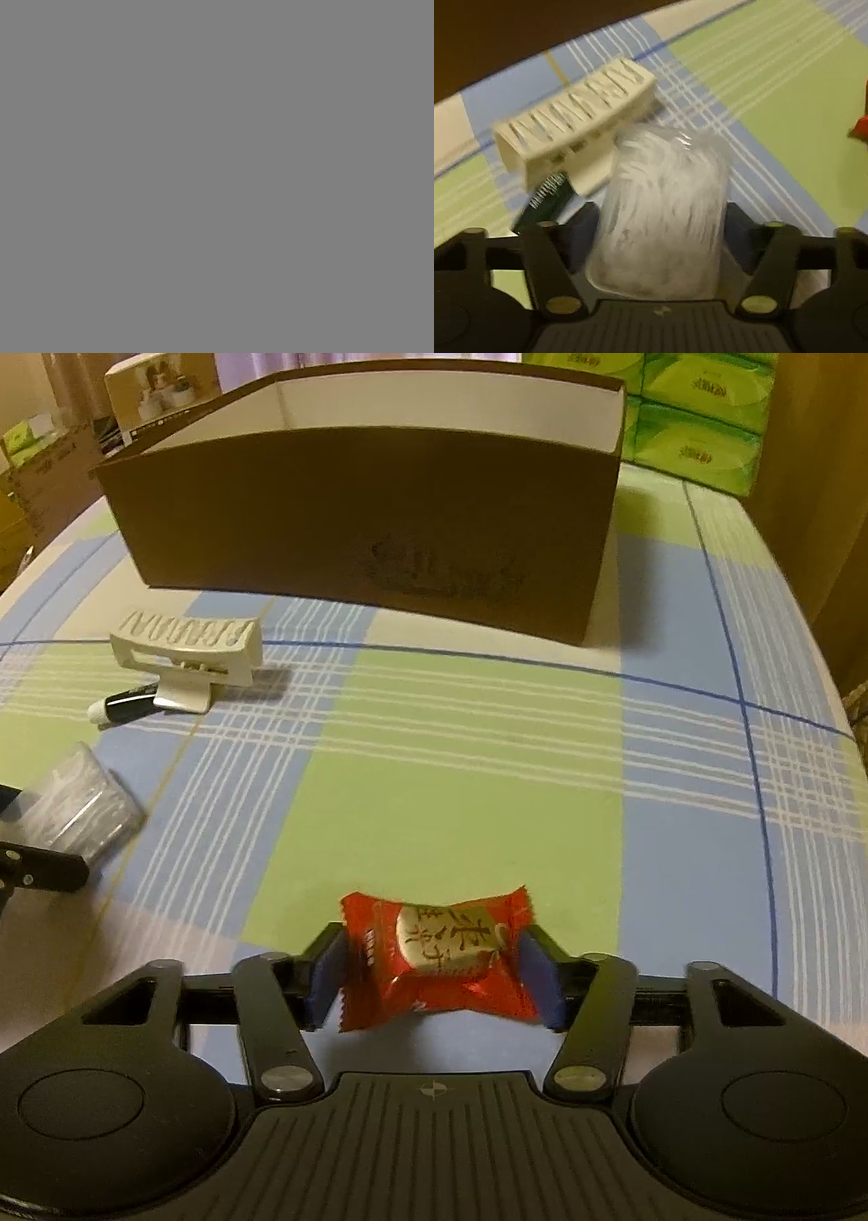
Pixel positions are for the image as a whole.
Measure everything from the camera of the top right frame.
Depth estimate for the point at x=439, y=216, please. 17.4 centimeters
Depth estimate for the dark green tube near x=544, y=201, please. 16.8 centimeters
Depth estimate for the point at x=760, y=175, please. 18.4 centimeters
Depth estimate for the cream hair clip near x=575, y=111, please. 15.1 centimeters
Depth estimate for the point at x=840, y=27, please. 23.1 centimeters
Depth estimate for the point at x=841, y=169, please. 18.3 centimeters
